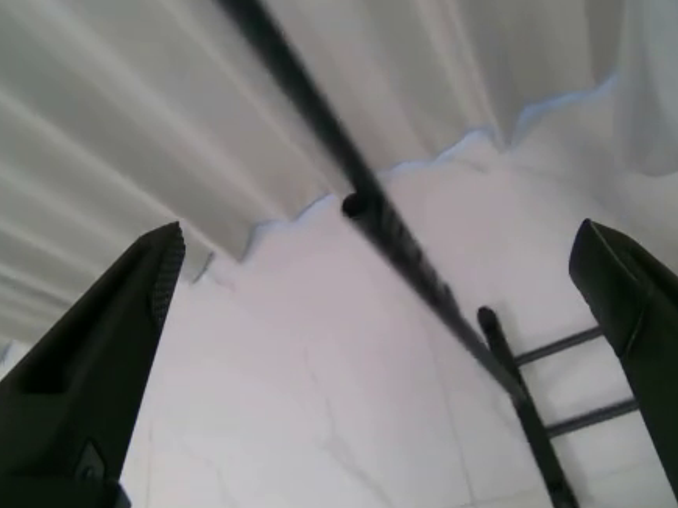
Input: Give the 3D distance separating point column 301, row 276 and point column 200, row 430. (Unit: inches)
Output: 18.4 in
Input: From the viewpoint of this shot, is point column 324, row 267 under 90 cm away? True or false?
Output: false
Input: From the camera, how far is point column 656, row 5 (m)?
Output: 0.423 m
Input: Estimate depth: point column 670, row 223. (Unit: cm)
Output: 100.5 cm
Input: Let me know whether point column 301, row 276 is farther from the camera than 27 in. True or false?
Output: true
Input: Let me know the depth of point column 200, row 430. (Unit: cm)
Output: 127.9 cm
